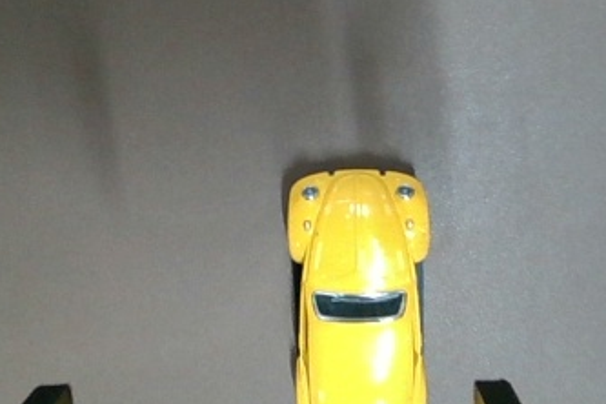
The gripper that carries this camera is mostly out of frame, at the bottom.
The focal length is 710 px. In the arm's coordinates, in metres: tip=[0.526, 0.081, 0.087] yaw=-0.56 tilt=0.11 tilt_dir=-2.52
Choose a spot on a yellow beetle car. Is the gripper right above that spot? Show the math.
Yellow beetle car: pixel (357, 224)
Spot straight below the gripper: (294, 289)
Error right in the image ~ 0.019 m
Error up in the image ~ 0.022 m
Image right, in the arm's axes = (cos(yaw), sin(yaw)) = (cos(-0.56), sin(-0.56)) = (0.847, -0.531)
Image up, in the arm's axes = (-sin(yaw), cos(yaw)) = (0.531, 0.847)
Move = error right * image right + error up * image up = 0.019 * (0.847, -0.531) + 0.022 * (0.531, 0.847) = (0.028, 0.009) m
New position = tip + move = (0.526, 0.081) + (0.028, 0.009) = (0.554, 0.090) m
Length of the move = sqrt(0.028**2 + 0.009**2) = 0.029 m
Lined up (within 0.02 m)? 0.029 >= 0.02, so no
